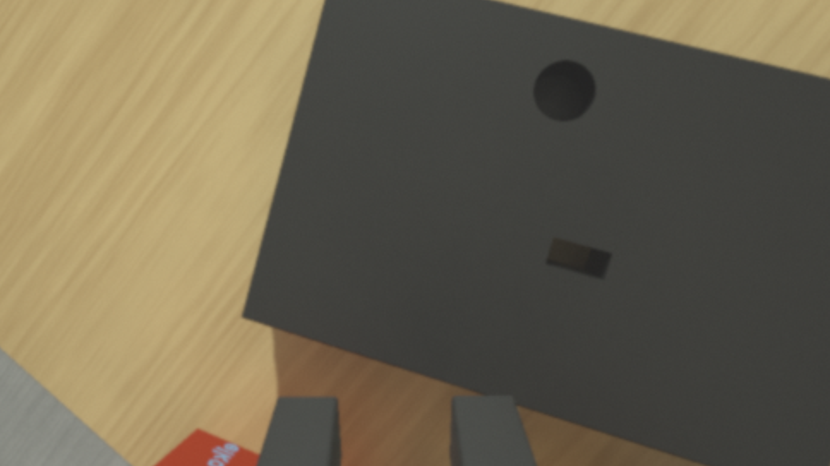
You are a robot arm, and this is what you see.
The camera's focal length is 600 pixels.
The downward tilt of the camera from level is 84 degrees.
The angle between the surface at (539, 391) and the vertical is 90 degrees.
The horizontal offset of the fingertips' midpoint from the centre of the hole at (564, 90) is 6.1 centimetres.
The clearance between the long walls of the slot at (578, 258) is 0.6 centimetres.
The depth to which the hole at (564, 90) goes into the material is 1.4 centimetres.
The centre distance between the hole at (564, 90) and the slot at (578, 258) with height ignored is 3.3 centimetres.
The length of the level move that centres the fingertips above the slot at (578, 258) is 3.9 centimetres.
